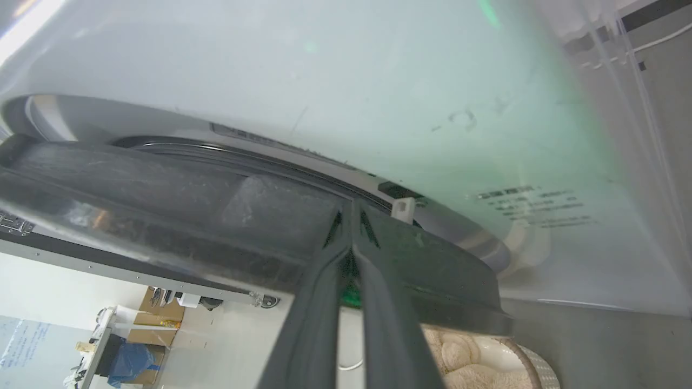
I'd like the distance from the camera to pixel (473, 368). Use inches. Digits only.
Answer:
17.5
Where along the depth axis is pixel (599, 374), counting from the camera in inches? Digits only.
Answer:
14.7
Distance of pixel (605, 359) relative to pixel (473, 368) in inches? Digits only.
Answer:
7.6
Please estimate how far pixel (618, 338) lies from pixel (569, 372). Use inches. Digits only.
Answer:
3.5
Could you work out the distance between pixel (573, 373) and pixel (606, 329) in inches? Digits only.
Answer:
3.4
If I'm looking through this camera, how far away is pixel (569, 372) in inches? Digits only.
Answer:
15.6
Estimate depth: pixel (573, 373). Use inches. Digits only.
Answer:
15.4
